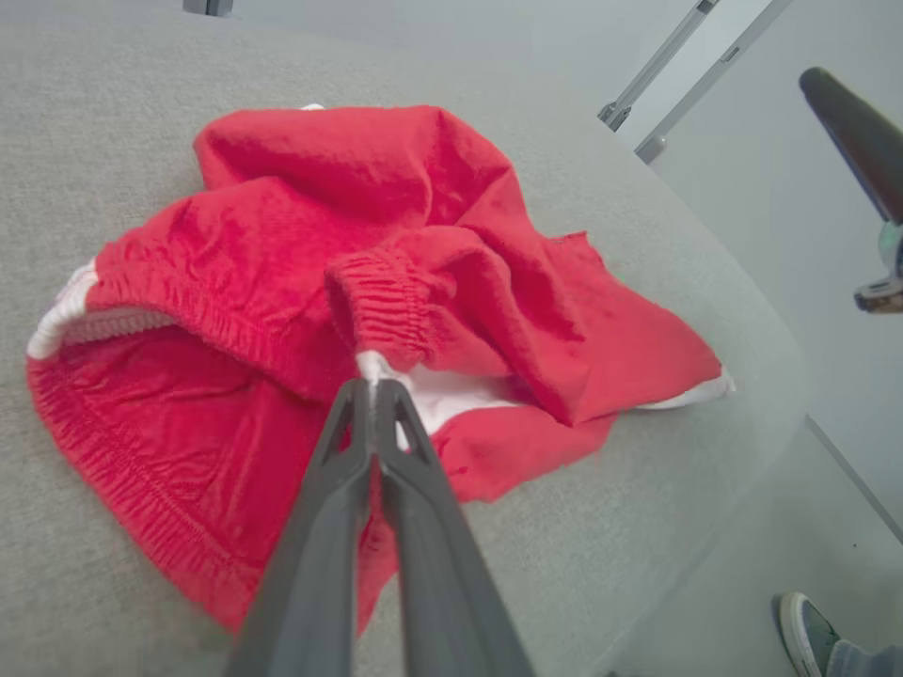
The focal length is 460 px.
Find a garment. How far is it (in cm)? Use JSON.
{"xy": [268, 266], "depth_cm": 16.9}
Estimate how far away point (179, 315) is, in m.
0.139
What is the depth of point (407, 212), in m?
0.196
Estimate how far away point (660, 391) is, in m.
0.254
